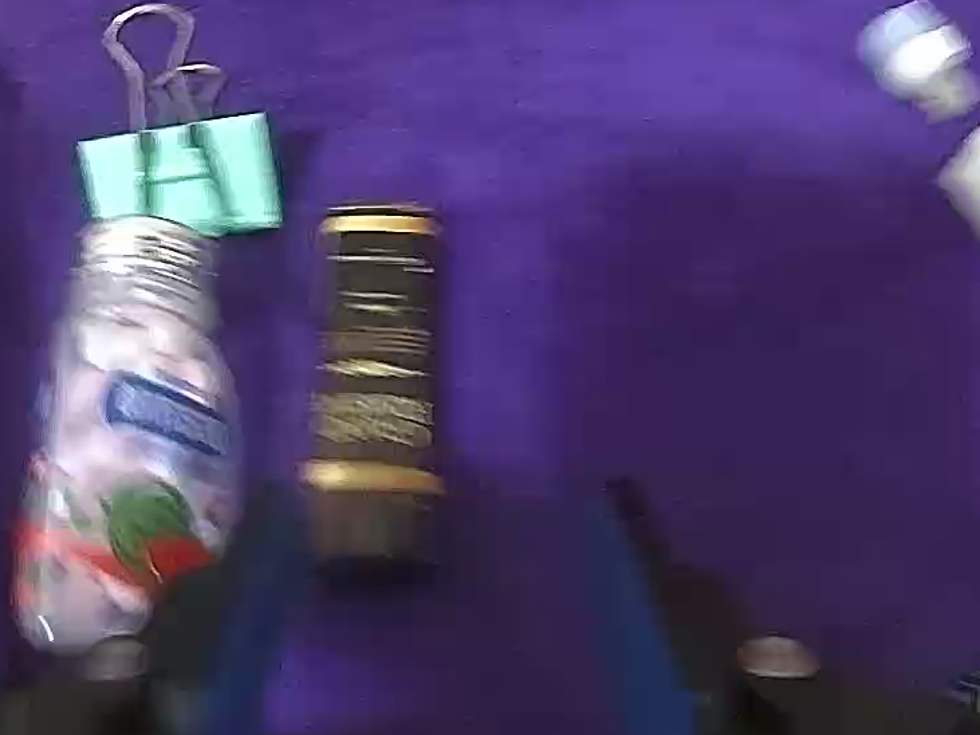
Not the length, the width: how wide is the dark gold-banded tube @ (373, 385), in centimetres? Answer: Best guess: 2.4 centimetres.
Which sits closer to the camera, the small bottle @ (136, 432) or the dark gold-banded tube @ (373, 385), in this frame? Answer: The small bottle, it seems.
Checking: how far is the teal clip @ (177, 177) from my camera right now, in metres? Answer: The camera is 0.174 metres from the teal clip @ (177, 177).
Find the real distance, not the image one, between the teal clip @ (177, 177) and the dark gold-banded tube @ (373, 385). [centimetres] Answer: About 6.5 centimetres.
